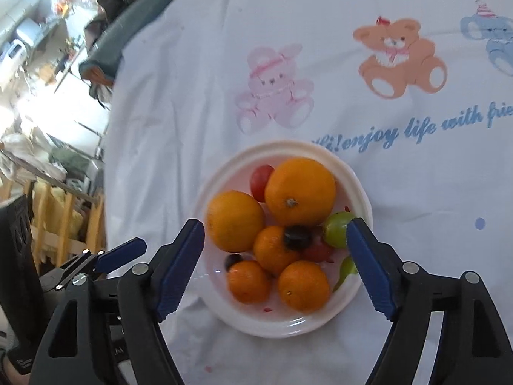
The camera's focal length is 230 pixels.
> Is the pixel column number of the green fruit at (335,226) higher than that of the image's centre column?
yes
> Turning the image 90 degrees counterclockwise, in which half would the green fruit at (335,226) land, top or bottom?
top
